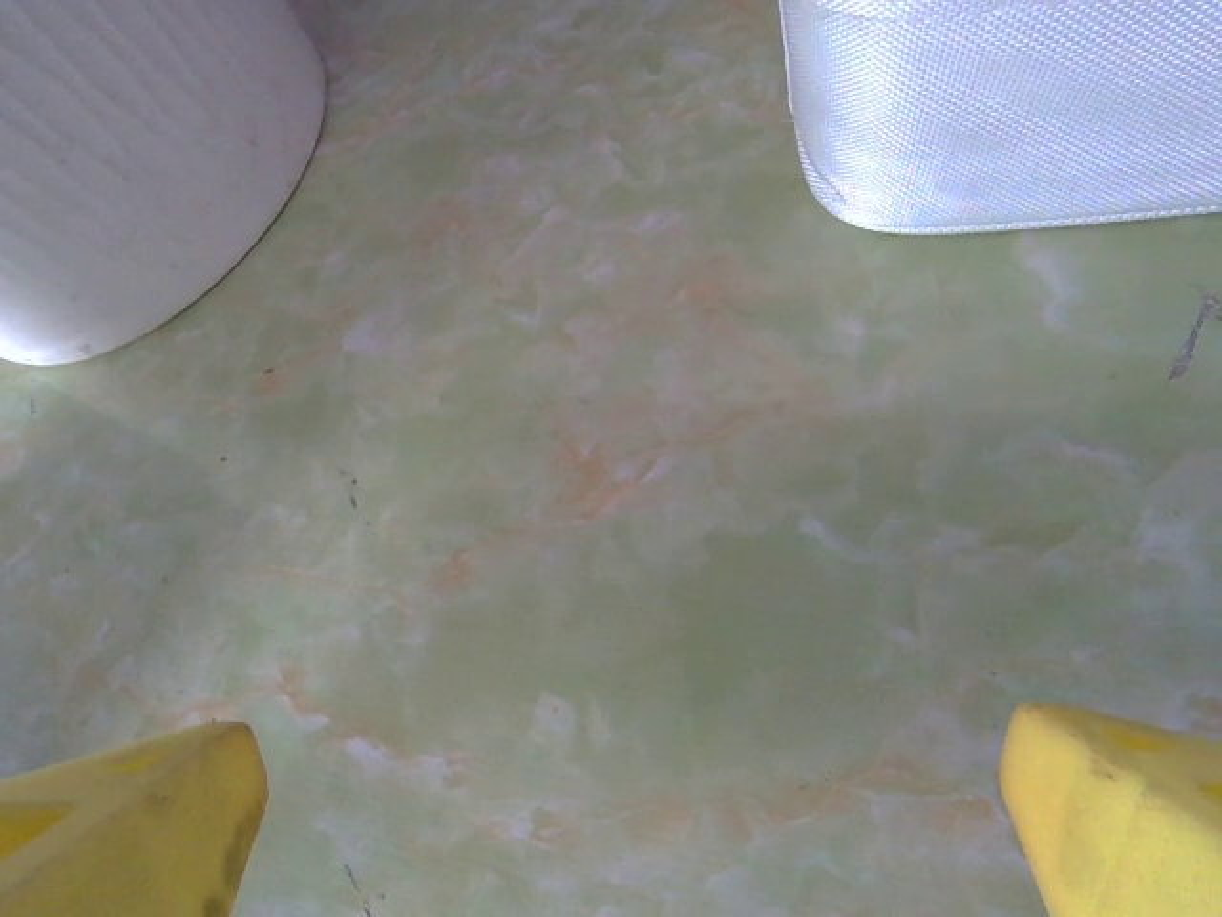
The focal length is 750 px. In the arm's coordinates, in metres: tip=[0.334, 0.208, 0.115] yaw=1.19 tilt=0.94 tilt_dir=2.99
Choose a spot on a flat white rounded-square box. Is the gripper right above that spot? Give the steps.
Flat white rounded-square box: pixel (1012, 115)
Where the gripper would land: (760, 789)
Offset right in the image ≈ 0.085 m
Offset up in the image ≈ 0.145 m
Image right, in the arm's axes = (cos(yaw), sin(yaw)) = (cos(1.19), sin(1.19)) = (0.372, 0.928)
Image up, in the arm's axes = (-sin(yaw), cos(yaw)) = (-0.928, 0.372)
Move = offset right × image right + offset up × image up = 0.085 × (0.372, 0.928) + 0.145 × (-0.928, 0.372) = (-0.103, 0.133) m
Goal = tip + move = (0.334, 0.208) + (-0.103, 0.133) = (0.231, 0.341) m
Distance to move = √((-0.103)² + 0.133²) = 0.168 m
Lined up (within 0.02 m)? 0.168 ≥ 0.02, so no
